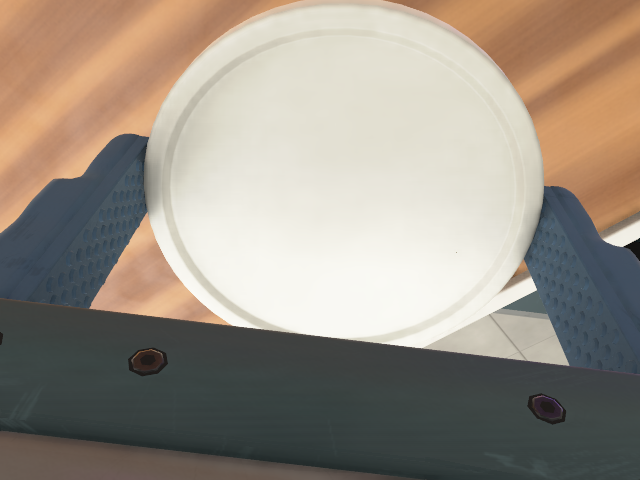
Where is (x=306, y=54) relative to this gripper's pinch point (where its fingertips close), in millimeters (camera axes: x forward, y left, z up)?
(-31, 9, 29)

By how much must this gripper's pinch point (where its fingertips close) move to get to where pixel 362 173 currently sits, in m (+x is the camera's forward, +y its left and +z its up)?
(-0.015, -0.005, 0.003)

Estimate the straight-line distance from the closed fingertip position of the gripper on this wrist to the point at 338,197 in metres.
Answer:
0.011

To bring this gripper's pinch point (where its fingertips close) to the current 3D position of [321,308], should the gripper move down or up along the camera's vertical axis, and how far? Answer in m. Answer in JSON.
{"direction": "down", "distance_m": 0.035}

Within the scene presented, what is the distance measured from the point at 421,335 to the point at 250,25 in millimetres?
102

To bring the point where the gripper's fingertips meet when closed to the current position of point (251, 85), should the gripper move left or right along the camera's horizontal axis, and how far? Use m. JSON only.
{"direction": "left", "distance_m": 0.023}

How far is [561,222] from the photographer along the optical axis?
141 millimetres

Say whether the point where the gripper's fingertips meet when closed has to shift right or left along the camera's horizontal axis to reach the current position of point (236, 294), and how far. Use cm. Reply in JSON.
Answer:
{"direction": "left", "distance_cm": 3.1}

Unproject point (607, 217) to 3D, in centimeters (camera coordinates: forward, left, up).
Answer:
(35.2, -17.8, 1.4)

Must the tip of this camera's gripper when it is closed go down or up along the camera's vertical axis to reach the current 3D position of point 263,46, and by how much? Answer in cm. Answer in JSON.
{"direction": "up", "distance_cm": 3.0}

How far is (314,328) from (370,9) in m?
0.096

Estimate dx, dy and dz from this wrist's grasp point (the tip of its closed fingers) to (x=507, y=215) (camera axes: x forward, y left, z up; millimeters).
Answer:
(-11, -44, -7)

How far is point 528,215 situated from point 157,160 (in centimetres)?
9.8

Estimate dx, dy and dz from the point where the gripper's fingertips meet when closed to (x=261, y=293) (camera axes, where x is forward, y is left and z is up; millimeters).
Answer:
(8, 24, -30)

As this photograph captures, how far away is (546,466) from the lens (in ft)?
0.212

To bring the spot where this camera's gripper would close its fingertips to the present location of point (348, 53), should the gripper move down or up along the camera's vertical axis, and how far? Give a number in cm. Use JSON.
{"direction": "up", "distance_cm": 2.9}

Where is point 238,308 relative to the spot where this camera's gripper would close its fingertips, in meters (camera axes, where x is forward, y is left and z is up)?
(0.012, 0.031, -0.035)

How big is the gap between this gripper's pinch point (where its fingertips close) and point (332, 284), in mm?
28

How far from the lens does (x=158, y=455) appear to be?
6.0 centimetres

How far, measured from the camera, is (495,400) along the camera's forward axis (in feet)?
0.236
